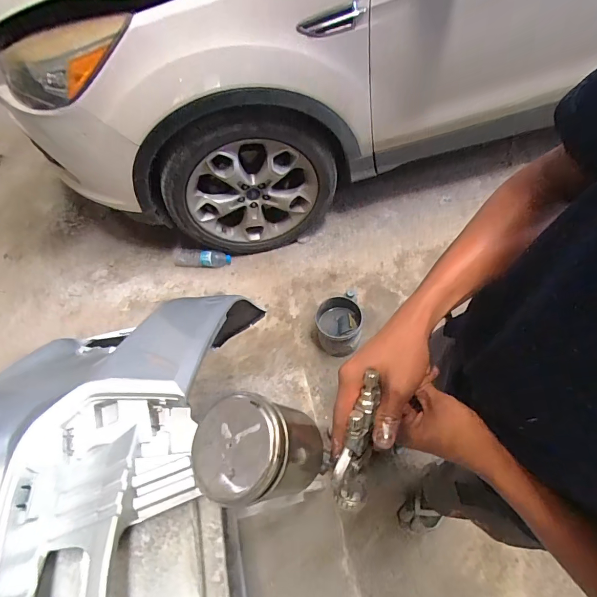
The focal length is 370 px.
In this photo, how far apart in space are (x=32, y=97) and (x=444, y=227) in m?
1.675

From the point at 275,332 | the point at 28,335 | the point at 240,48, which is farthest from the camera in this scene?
the point at 28,335

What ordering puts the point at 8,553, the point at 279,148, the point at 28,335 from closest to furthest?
the point at 8,553 < the point at 279,148 < the point at 28,335

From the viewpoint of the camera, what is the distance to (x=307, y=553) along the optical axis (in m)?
1.125

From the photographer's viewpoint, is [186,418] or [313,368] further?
[313,368]

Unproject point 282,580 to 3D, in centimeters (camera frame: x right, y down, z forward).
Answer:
(-4.6, 83.5, 109.6)

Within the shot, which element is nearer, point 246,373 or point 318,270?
point 246,373

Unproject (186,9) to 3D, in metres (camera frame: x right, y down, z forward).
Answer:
(-0.297, -0.767, 0.981)

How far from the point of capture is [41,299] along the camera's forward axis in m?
1.790

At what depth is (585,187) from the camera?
1.190ft

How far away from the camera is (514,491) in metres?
0.345

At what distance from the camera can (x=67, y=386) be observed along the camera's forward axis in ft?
2.445

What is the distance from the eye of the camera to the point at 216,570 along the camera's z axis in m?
0.399

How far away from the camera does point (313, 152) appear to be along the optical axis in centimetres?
138.2

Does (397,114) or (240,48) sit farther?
(397,114)

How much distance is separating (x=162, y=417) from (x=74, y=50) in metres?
1.135

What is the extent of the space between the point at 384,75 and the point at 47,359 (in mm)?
1280

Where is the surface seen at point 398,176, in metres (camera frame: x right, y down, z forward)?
(0.496, -0.608, 1.844)

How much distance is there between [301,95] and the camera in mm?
1138

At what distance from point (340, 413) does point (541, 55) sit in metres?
1.573

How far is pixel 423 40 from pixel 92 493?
1.432 metres

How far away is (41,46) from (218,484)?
1338 millimetres

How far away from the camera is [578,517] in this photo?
0.319 m
